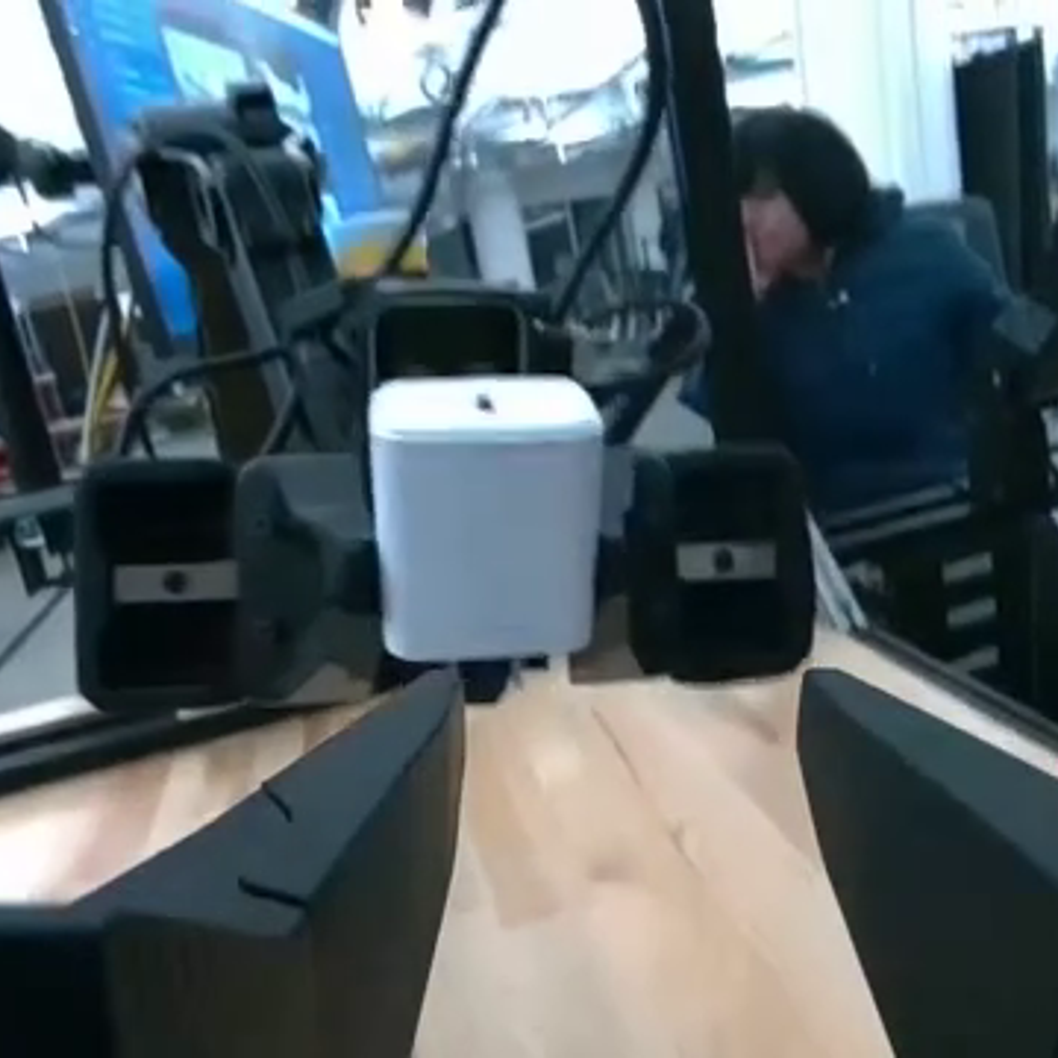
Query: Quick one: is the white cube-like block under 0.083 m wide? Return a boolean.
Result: true
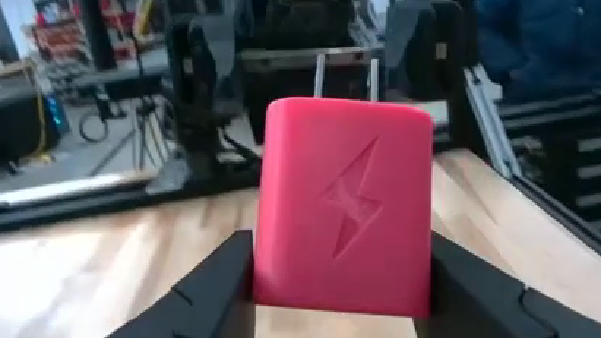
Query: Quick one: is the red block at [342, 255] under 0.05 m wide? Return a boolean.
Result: true
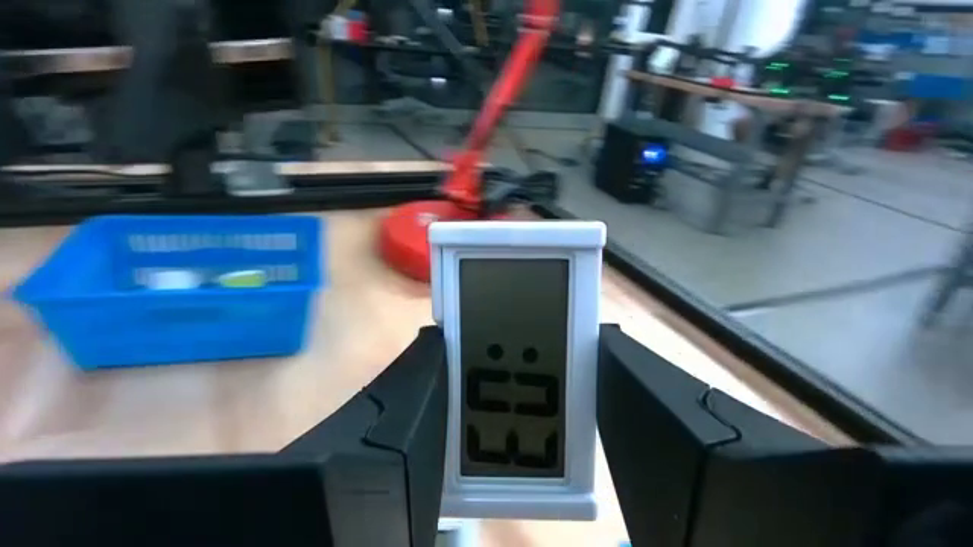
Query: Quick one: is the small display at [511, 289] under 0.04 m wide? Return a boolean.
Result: true
